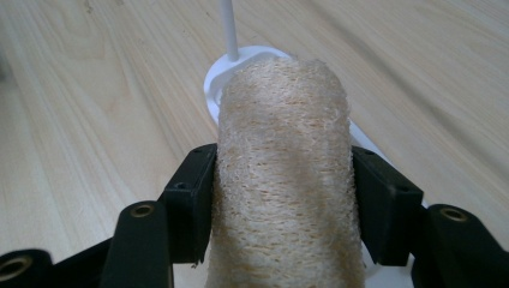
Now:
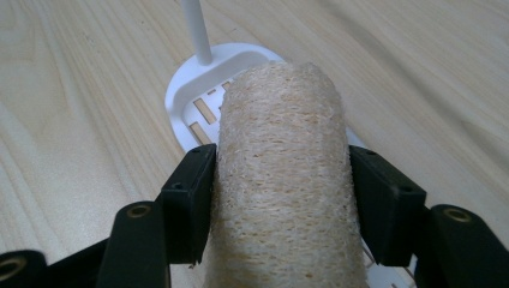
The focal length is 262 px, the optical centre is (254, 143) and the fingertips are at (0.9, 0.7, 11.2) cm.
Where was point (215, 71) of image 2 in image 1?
[240, 66]
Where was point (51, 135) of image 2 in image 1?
[117, 112]
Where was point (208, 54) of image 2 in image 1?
[235, 53]
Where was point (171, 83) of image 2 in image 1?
[207, 74]
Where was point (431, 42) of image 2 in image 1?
[410, 47]
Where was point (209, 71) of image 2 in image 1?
[236, 66]
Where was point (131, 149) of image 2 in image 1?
[176, 122]
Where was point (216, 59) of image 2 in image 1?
[241, 57]
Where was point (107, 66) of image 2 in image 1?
[157, 63]
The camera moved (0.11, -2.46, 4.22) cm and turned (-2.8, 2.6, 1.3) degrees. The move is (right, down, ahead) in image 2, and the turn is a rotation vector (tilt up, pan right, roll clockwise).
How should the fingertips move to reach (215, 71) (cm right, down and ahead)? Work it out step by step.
Same point in image 1: (240, 66)
Lens distortion: small
Without the rotation = (240, 66) rotated by (2.8, -2.6, -1.3) degrees = (226, 52)
Parallax in y = 52 − 71 = -19 px
Pixels from centre = 52 − 143 = -91 px
Depth = (focal length × move down − pixels from centre × move ahead) ÷ parallax = (262 × (-2.46) − (-91) × 4.22) ÷ (-19) = (-644.52 − (-384.02)) ÷ (-19) = -260.5 ÷ (-19) = 13.7 cm
Right of the camera = (x − centre x) × depth ÷ focal length = (215 − 254) × 13.7 ÷ 262 = -2.0 cm
Down from the camera = (y − centre y) × depth ÷ focal length = (71 − 143) × 13.7 ÷ 262 = -3.8 cm
From the fingertips = (right, down, depth) − fingertips = (-2.0, -3.8, 13.7) − (0.9, 0.7, 11.2) = (-2.9, -4.5, 2.5) cm
If I closed now, would that point be between the fingertips? no
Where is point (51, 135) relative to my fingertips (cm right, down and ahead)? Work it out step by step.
Same point in image 1: (117, 112)
Lens distortion: small
Without the rotation = (117, 112) rotated by (2.8, -2.6, -1.3) degrees = (100, 101)
Parallax in x = 100 − 51 = 49 px
Pixels from centre = 100 − 254 = -154 px
Depth = (focal length × move right − pixels from centre × move ahead) ÷ parallax = (262 × 0.11 − (-154) × 4.22) ÷ 49 = (28.82 − (-649.88)) ÷ 49 = 678.7 ÷ 49 = 13.9 cm
Right of the camera ≈ -10.9 cm
Down from the camera ≈ -0.5 cm
From the fingertips = (right, down, depth) − fingertips = (-10.9, -0.5, 13.9) − (0.9, 0.7, 11.2) = (-11.8, -1.2, 2.7) cm
If I closed now, would that point be between the fingertips? no
